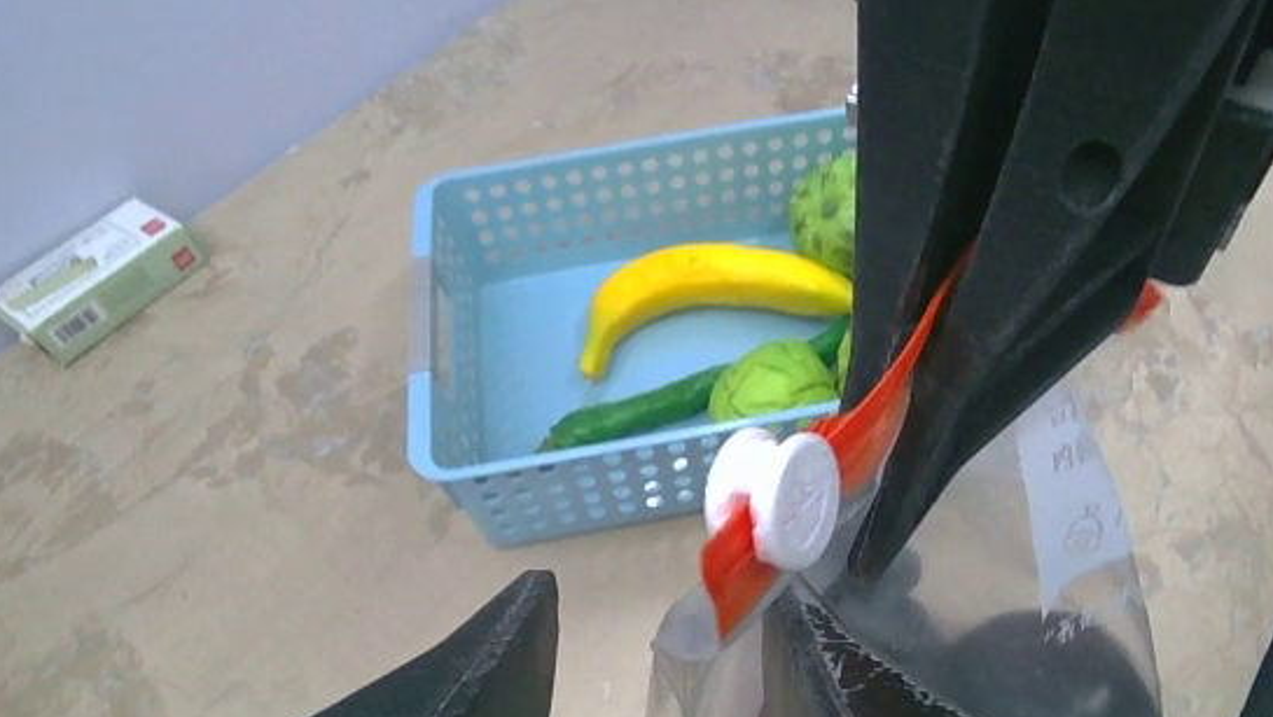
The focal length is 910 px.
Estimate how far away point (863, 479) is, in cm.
14.2
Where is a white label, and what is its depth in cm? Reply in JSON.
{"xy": [1061, 472], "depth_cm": 20.0}
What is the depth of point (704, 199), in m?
0.553
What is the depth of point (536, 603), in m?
0.127
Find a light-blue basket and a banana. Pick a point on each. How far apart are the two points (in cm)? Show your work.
Light-blue basket: pixel (517, 241), depth ≈ 55.3 cm
Banana: pixel (713, 274), depth ≈ 51.9 cm
Difference across the image ≈ 12.2 cm
Depth difference = 55.3 - 51.9 = 3.4 cm
Distance = √(difference across the image² + depth difference²) = √(12.2² + 3.4²) = 12.7 cm
